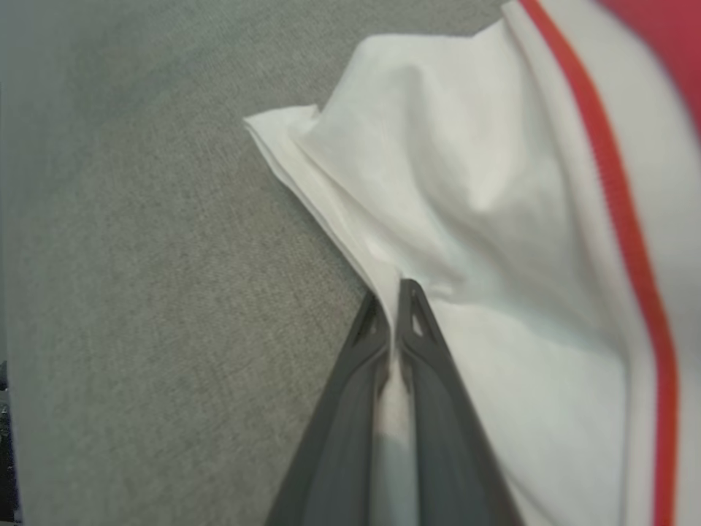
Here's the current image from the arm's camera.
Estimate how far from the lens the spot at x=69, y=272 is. 12 cm
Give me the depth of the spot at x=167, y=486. 9 cm
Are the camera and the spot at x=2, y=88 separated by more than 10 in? no
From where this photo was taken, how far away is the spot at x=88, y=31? 17 cm
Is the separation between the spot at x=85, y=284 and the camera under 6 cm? no
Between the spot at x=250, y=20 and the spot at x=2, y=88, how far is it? 12 cm
